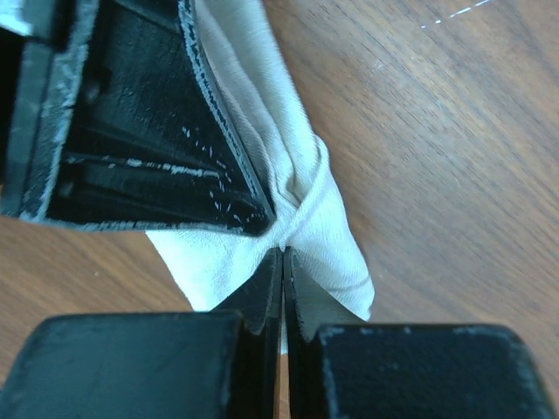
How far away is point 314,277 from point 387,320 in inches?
4.71

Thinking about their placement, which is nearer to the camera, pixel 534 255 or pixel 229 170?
pixel 229 170

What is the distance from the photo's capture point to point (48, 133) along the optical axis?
0.078 metres

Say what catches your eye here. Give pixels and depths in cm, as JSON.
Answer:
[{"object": "napkin", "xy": [323, 218], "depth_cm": 14.6}]

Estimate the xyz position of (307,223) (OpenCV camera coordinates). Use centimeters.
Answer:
(0.9, 0.4, 14.6)

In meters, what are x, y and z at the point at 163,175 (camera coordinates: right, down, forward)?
(-0.039, -0.013, 0.109)

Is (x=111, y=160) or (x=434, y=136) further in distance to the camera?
(x=434, y=136)

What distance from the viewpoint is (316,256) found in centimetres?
15.0

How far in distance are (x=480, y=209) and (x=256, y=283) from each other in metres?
0.106

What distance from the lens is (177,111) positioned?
0.320ft

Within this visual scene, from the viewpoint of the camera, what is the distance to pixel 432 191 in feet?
0.484

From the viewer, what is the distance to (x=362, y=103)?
137 mm

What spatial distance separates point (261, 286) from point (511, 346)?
0.240ft

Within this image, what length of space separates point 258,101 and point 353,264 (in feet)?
0.268

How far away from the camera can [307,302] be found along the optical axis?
0.087 metres

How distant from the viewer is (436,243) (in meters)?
0.156

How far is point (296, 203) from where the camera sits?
14.7cm

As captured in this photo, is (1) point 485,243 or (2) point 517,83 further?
(1) point 485,243
